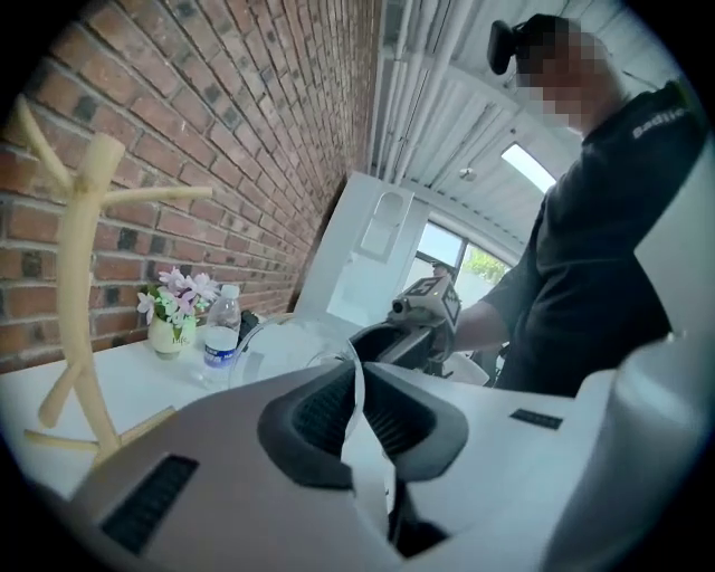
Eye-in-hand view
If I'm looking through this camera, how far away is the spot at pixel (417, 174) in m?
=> Approx. 2.39 m.
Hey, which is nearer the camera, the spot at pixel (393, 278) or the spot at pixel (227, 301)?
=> The spot at pixel (227, 301).
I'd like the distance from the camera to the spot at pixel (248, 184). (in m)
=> Approx. 0.45 m.
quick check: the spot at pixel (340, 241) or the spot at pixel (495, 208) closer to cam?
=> The spot at pixel (340, 241).
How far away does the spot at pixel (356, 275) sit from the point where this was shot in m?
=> Approx. 2.58 m.
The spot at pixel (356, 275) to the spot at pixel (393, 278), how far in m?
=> Approx. 0.59 m.
